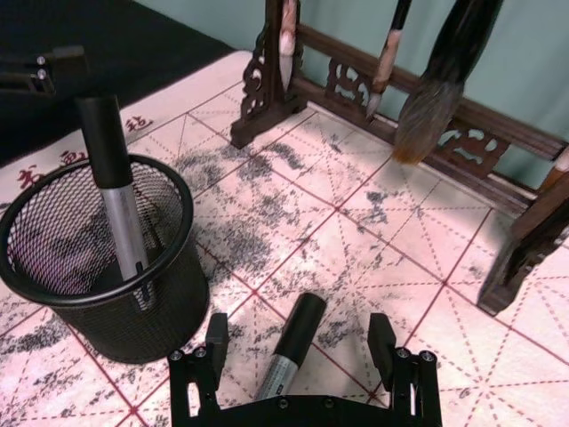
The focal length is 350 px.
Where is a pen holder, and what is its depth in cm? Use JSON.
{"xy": [151, 311], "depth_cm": 17.3}
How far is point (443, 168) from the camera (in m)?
0.252
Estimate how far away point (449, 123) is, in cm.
23.5
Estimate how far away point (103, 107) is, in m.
0.163
